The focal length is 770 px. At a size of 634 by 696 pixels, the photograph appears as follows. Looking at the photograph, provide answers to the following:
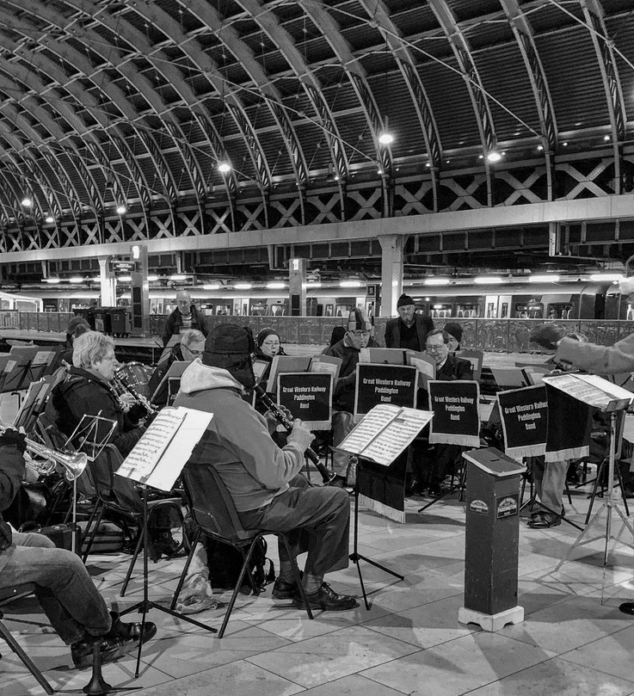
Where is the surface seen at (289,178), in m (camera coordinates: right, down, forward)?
(-1.05, -6.48, 29.26)

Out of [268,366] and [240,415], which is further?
[268,366]

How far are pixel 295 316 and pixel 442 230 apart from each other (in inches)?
218

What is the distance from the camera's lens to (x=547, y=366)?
1050 centimetres

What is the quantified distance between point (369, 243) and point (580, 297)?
7823mm

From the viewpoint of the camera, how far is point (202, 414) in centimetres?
397

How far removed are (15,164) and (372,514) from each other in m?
37.2

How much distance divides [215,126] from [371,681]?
28.1 meters

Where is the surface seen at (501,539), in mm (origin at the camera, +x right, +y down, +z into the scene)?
(1069, 1107, 4535)

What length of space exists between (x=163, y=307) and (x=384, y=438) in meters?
33.0

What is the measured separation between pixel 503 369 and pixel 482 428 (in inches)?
27.9

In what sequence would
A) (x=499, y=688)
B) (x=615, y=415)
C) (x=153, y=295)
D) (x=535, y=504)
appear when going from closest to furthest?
1. (x=499, y=688)
2. (x=615, y=415)
3. (x=535, y=504)
4. (x=153, y=295)

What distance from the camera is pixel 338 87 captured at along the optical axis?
25.2 m

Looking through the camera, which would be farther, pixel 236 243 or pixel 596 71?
pixel 236 243

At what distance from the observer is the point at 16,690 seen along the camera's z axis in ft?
12.3

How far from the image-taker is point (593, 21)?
1927cm

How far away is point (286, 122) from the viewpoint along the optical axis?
2763 centimetres

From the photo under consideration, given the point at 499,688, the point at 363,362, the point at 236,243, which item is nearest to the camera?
the point at 499,688

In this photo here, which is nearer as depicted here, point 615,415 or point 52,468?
point 52,468

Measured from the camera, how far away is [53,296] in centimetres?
4393

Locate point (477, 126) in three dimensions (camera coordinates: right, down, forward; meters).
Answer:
(4.94, -6.79, 23.55)

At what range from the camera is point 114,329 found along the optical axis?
1086 inches

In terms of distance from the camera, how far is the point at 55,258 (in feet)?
131
